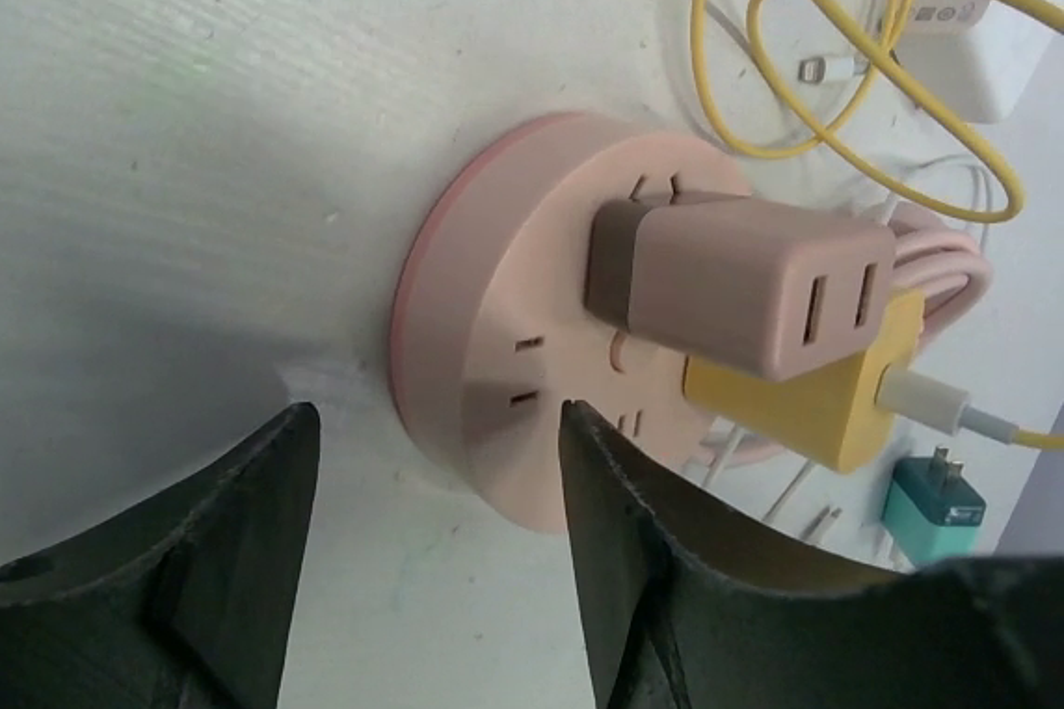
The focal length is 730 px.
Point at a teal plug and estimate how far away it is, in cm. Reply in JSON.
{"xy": [934, 512], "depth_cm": 35.6}
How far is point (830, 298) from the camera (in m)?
0.125
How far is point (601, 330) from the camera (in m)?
0.161
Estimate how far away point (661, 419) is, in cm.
18.4
